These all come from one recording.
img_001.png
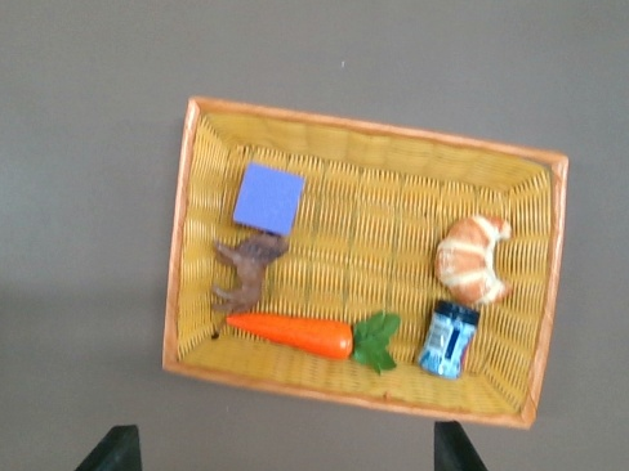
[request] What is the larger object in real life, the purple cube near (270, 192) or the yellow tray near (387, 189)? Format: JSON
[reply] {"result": "yellow tray"}
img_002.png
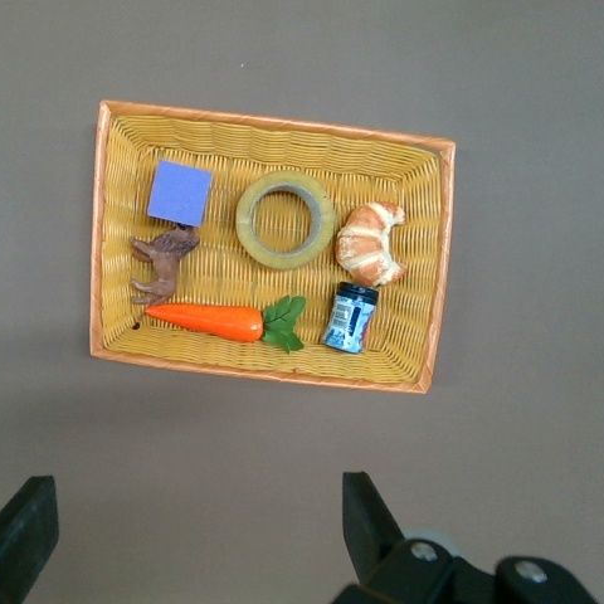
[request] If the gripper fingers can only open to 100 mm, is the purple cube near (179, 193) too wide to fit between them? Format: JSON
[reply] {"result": false}
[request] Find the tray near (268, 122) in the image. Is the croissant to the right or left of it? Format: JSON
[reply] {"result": "right"}
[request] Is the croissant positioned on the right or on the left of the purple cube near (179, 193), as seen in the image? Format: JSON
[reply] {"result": "right"}
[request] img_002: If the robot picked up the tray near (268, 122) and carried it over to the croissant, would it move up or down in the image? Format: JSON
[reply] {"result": "down"}
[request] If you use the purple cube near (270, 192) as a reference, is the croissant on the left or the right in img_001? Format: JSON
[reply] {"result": "right"}
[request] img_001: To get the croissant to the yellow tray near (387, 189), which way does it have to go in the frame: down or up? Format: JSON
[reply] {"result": "up"}
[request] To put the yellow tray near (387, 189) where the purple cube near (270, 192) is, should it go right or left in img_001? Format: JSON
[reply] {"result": "left"}
